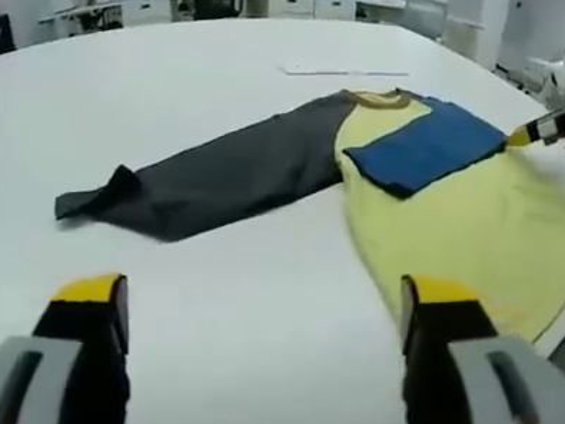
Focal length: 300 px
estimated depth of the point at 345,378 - 17.3 centimeters
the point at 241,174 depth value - 29.8 centimeters
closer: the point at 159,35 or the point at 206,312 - the point at 206,312
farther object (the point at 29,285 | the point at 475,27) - the point at 475,27
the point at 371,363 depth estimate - 18.0 centimeters
